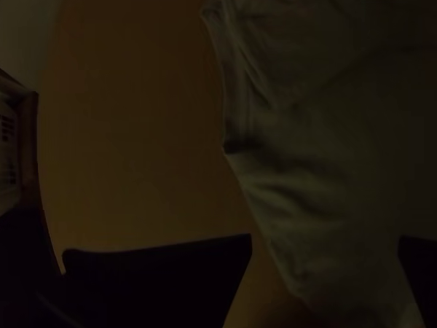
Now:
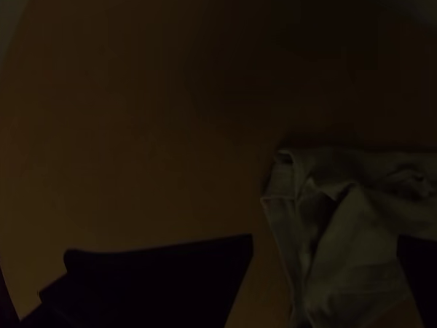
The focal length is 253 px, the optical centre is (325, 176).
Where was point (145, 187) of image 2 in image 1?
[137, 35]
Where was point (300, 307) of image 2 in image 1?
[235, 98]
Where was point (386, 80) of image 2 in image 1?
out of view
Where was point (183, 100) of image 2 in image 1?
out of view
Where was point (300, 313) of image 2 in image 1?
[235, 105]
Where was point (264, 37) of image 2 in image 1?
out of view
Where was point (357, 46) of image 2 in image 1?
out of view
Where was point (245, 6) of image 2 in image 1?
out of view
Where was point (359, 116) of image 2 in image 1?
out of view
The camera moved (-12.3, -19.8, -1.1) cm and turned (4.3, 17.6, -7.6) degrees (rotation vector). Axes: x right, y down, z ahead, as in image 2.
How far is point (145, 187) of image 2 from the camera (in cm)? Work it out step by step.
Match in image 1: (137, 35)
Lens distortion: too large to triangulate
Depth by eye ≈ 15.2 cm
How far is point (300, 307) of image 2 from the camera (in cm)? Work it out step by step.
Match in image 1: (235, 98)
Lens distortion: too large to triangulate
Depth by eye ≈ 21.0 cm
